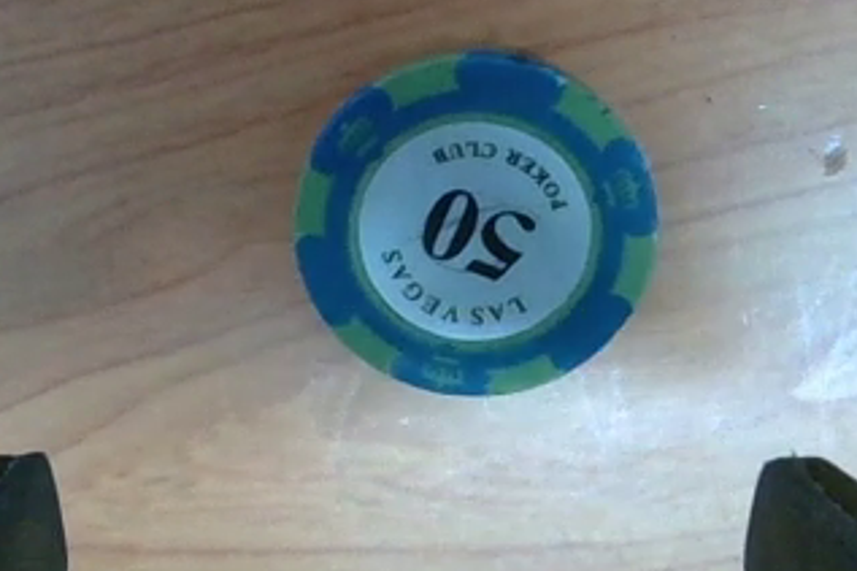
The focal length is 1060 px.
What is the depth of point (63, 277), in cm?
12.3
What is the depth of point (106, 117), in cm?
11.8
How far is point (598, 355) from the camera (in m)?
0.122
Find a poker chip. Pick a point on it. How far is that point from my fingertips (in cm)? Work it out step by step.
Where the fingertips would meet: pixel (405, 522), depth ≈ 9.5 cm
Poker chip: pixel (477, 217), depth ≈ 11.6 cm
Ahead = object depth − fingertip depth = 11.6 − 9.5 = 2.1 cm
Right of the fingertips ≈ 0.8 cm
Down from the fingertips ≈ -2.6 cm
Total distance = √(ahead² + right² + down²) = √(2.1² + 0.8² + (-2.6)²) = 3.4 cm
